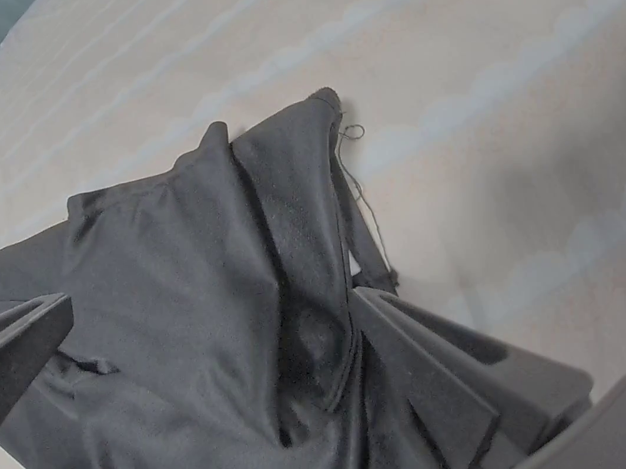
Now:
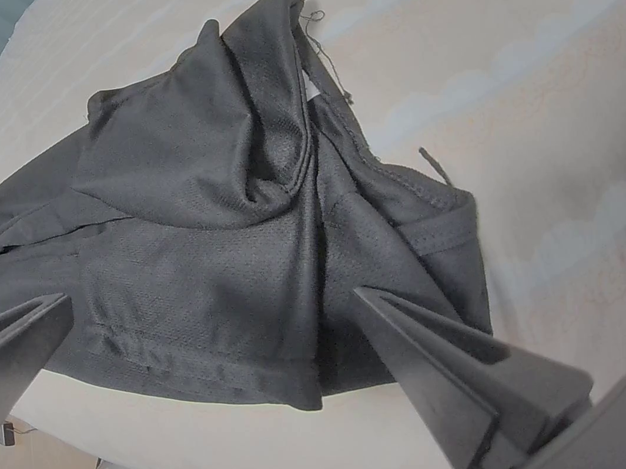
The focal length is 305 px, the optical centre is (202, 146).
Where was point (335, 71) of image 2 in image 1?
[378, 231]
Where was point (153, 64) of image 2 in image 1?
[141, 151]
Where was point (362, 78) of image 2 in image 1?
[415, 250]
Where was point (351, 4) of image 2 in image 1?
[400, 122]
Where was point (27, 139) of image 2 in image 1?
[7, 202]
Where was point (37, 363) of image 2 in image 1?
on the gripper
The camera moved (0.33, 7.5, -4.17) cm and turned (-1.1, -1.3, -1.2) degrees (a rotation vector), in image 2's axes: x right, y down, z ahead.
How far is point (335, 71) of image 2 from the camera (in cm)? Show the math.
In image 1: (378, 231)
Lens distortion: too large to triangulate
Estimated depth ≈ 15.1 cm
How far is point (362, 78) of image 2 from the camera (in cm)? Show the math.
In image 1: (415, 250)
Lens distortion: too large to triangulate
Estimated depth ≈ 14.3 cm
